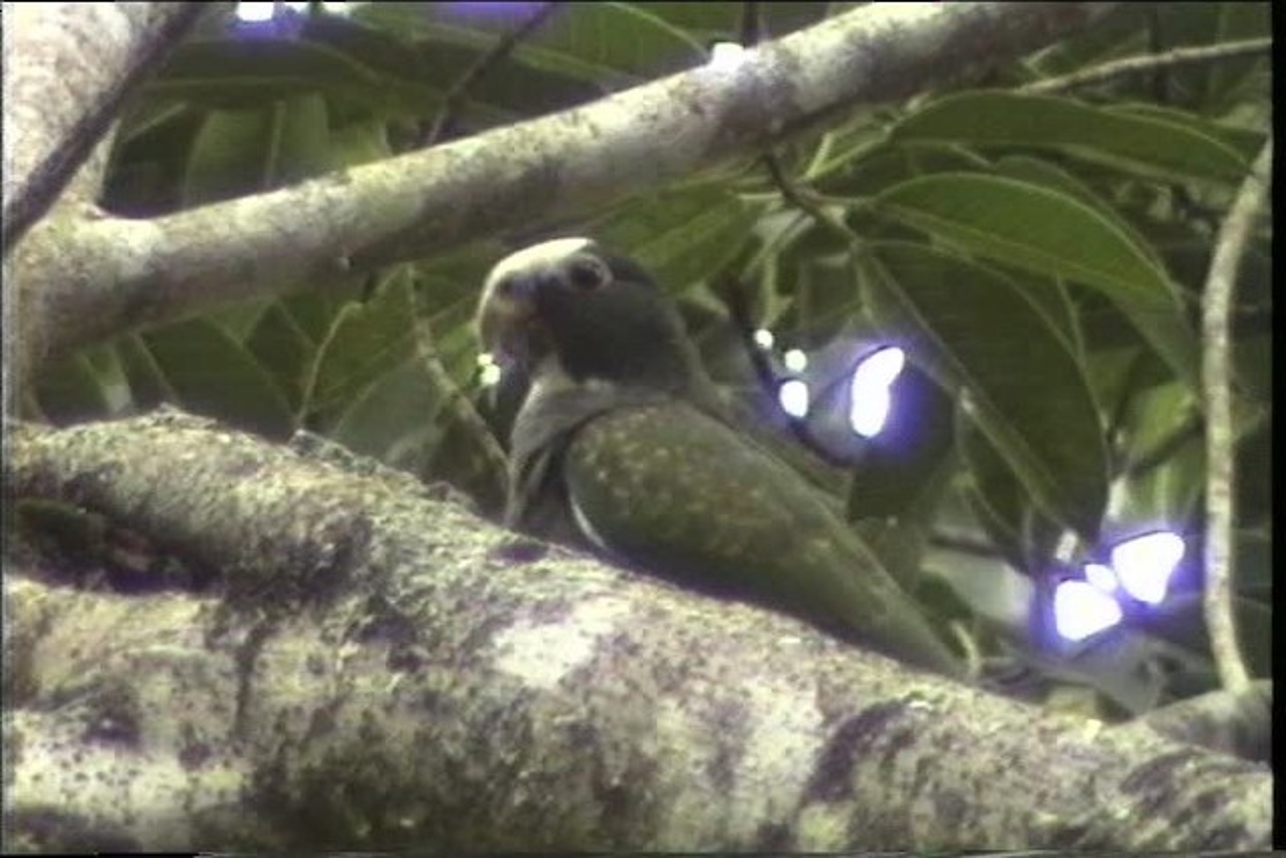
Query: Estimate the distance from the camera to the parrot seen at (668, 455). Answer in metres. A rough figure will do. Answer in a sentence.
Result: The parrot seen at (668, 455) is at a depth of 1.01 m.
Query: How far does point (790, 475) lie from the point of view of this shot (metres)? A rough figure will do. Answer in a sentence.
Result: In camera coordinates, point (790, 475) has a depth of 0.98 m.
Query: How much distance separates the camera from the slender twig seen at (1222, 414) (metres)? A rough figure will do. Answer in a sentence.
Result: From the lens, the slender twig seen at (1222, 414) is about 0.99 m away.
